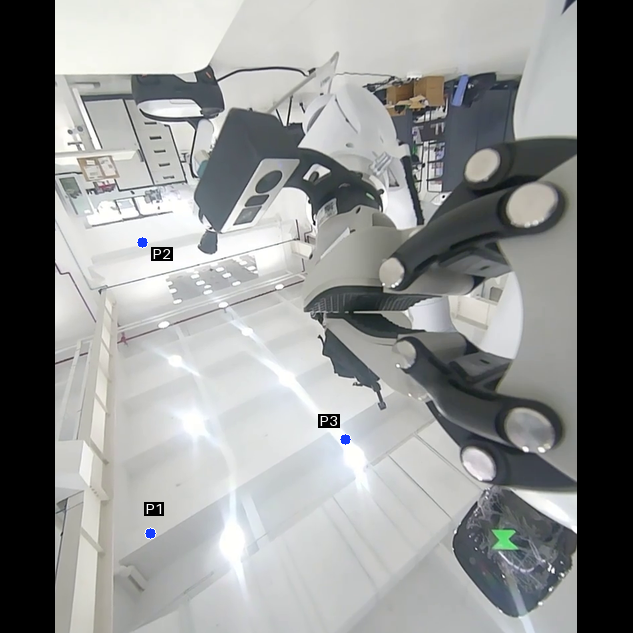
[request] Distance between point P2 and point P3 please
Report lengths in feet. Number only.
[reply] 21.4
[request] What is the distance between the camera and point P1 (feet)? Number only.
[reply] 14.6
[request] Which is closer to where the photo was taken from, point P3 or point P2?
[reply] point P3
